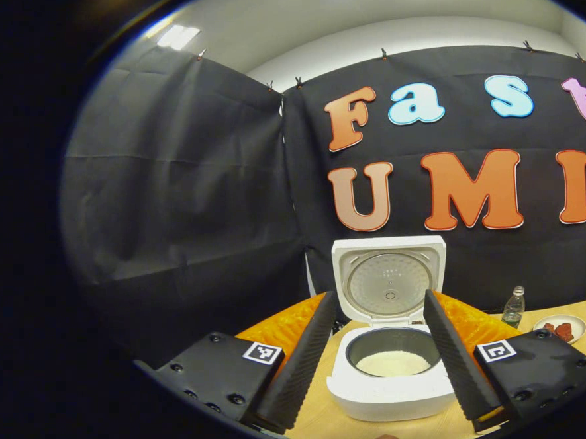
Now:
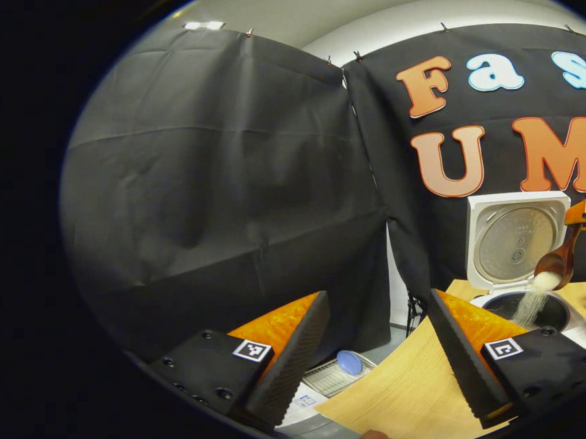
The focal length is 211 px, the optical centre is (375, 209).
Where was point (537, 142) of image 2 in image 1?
[445, 179]
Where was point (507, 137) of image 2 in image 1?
[416, 173]
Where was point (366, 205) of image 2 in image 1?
[283, 234]
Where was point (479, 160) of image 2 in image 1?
[386, 197]
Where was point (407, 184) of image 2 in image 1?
[326, 214]
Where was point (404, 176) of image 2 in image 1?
[323, 207]
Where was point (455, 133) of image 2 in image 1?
[366, 169]
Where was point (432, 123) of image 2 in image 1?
[349, 157]
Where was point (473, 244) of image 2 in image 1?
[340, 284]
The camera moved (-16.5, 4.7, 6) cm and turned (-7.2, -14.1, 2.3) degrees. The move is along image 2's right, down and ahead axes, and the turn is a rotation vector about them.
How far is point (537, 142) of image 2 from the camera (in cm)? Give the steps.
Same point in image 1: (445, 179)
Lens distortion: too large to triangulate
Depth ~ 55.4 cm
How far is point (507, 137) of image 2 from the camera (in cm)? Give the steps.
Same point in image 1: (416, 173)
Lens distortion: too large to triangulate
Depth ~ 63.8 cm
